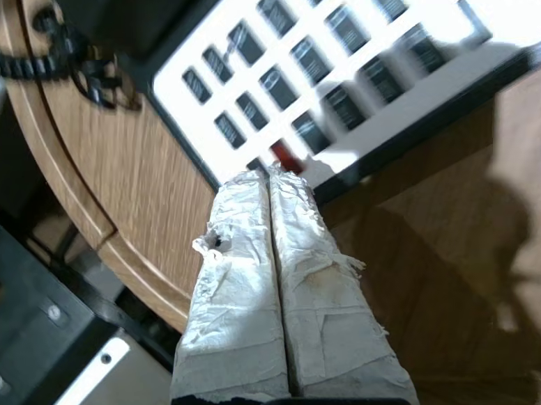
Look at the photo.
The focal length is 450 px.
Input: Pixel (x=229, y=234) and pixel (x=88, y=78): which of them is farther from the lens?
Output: Pixel (x=88, y=78)
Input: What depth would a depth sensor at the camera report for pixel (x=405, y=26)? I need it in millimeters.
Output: ~144mm
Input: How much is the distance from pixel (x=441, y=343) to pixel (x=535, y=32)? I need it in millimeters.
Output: ~137mm
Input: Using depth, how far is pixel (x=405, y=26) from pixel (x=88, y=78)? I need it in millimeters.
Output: ~132mm
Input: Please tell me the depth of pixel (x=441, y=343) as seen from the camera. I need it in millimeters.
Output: ~212mm
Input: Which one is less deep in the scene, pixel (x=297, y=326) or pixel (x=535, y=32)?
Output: Pixel (x=297, y=326)
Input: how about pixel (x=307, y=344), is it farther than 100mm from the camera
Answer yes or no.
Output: No
